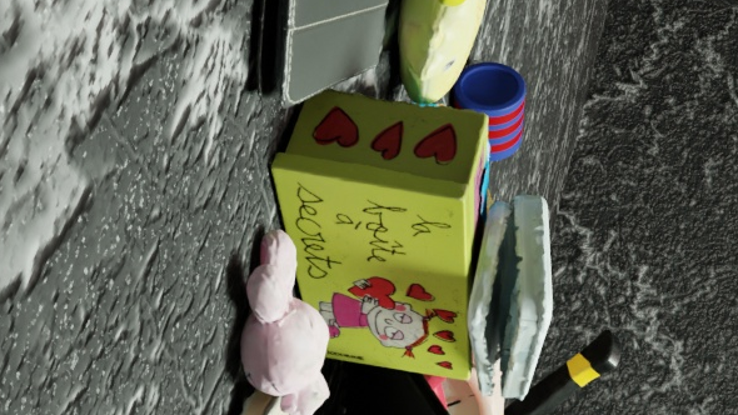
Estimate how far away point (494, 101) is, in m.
1.19
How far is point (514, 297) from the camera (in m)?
0.78
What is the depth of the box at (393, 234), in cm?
76.0
